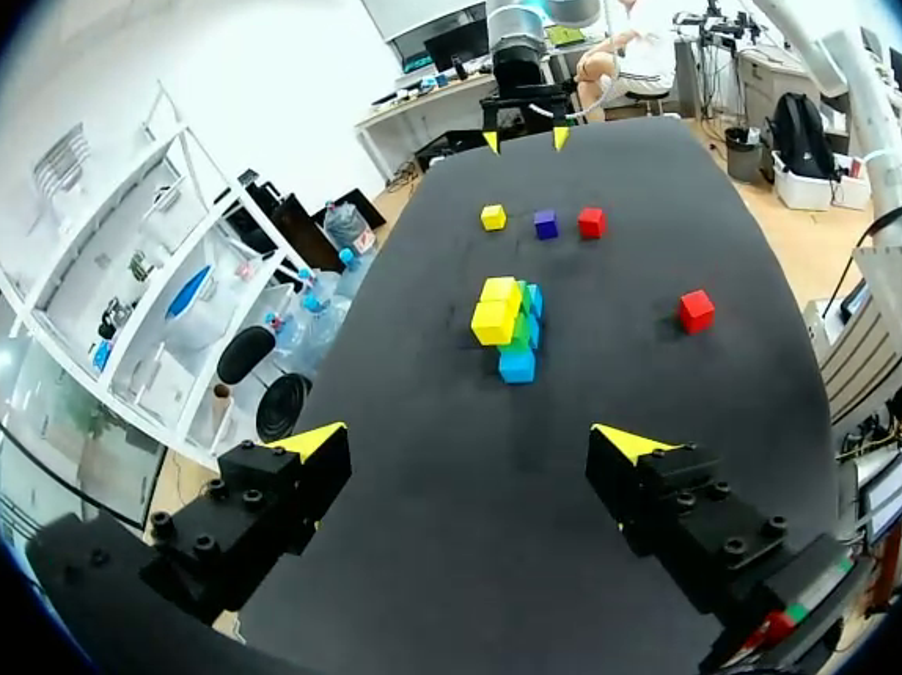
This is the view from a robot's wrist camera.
A gripper sweeps horizontally across the image from the right edge to the left edge. Which does it pass first, the yellow cube at <494, 321> or the red cube at <696, 313>?
Answer: the red cube
Panning a tight window horizontally from the yellow cube at <494, 321> toward the red cube at <696, 313>: is that a pan to the right or left?
Answer: right
